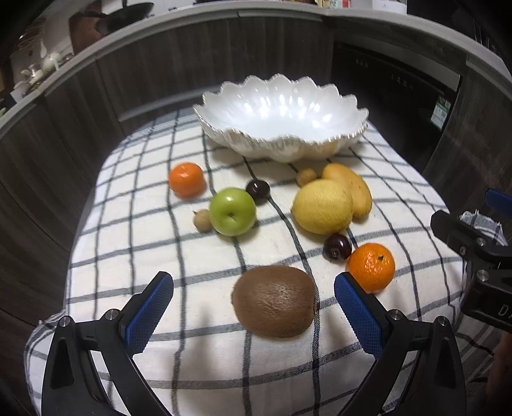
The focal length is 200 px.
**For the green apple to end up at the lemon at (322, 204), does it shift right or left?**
right

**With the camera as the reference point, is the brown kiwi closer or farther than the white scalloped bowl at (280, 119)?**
closer

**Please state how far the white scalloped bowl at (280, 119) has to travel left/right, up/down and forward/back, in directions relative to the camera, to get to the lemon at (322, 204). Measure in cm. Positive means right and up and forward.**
+0.9, -18.5, -18.7

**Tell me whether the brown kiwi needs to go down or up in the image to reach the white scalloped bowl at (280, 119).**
up

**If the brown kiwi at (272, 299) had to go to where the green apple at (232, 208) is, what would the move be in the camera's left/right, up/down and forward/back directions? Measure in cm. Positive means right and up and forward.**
-3.3, +6.2, +6.2

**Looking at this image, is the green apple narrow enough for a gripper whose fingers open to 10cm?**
Yes

